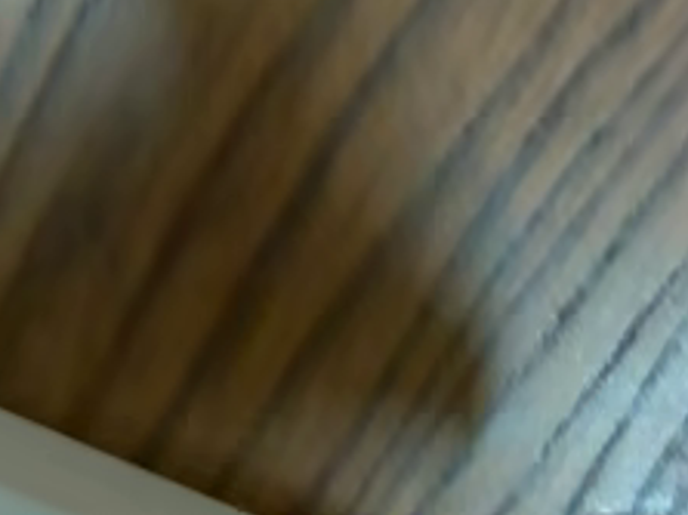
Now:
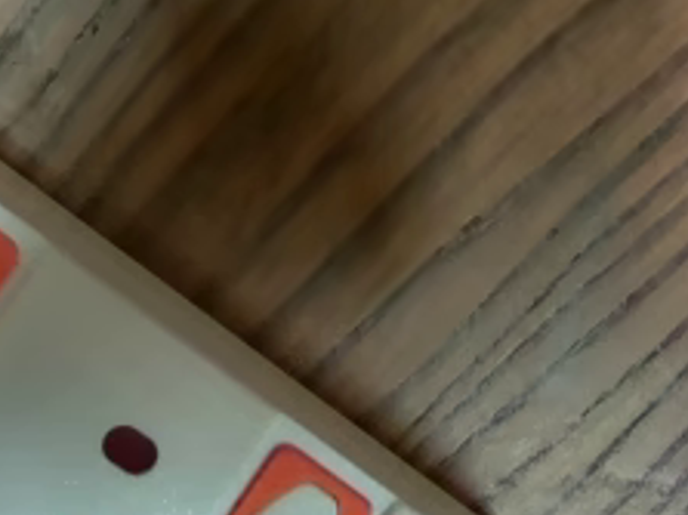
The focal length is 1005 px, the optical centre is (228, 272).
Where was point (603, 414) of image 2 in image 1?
[567, 449]
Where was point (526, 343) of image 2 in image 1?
[455, 391]
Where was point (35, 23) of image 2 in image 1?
out of view
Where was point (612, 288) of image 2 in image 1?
[538, 308]
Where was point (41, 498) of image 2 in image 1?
out of view
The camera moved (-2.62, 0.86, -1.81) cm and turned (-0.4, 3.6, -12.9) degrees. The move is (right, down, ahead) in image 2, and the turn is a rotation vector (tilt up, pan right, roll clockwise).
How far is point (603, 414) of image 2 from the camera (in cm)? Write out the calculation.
Same point in image 1: (567, 449)
Lens distortion: small
Without the rotation = (567, 449) rotated by (0.4, -3.6, 12.9) degrees = (452, 502)
Shift in x = 452 - 603 = -151 px
Pixels from centre = 452 - 228 = 224 px
Depth = (focal length · move right - pixels from centre · move ahead) / shift = (1005 · (-2.62) - 224 · (-1.81)) / (-151) = (-2633.1 - (-405.44)) / (-151) = -2227.66 / (-151) = 14.8 cm
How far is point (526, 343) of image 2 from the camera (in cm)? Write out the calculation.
Same point in image 1: (455, 391)
Lens distortion: small
Without the rotation = (455, 391) rotated by (0.4, -3.6, 12.9) degrees = (359, 423)
Shift in x = 359 - 526 = -167 px
Pixels from centre = 359 - 228 = 131 px
Depth = (focal length · move right - pixels from centre · move ahead) / shift = (1005 · (-2.62) - 131 · (-1.81)) / (-167) = (-2633.1 - (-237.11)) / (-167) = -2395.99 / (-167) = 14.3 cm
